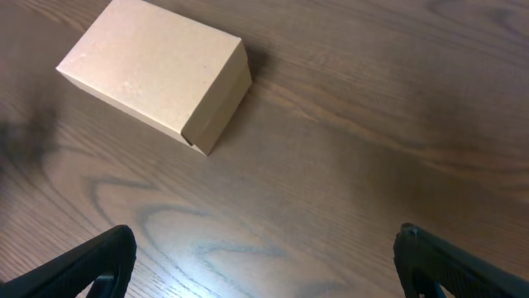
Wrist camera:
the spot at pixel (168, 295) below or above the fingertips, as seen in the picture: below
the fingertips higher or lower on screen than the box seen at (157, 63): lower
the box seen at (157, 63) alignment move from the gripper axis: left: 0.12 metres / up: 0.03 metres
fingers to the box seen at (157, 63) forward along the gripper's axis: 0.25 metres
